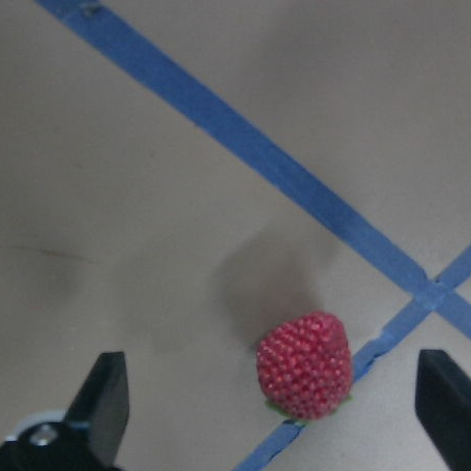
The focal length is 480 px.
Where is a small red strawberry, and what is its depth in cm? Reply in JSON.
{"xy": [303, 356], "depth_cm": 14.3}
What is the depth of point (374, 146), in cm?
14.4
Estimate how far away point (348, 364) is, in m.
0.15
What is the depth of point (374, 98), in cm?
13.8
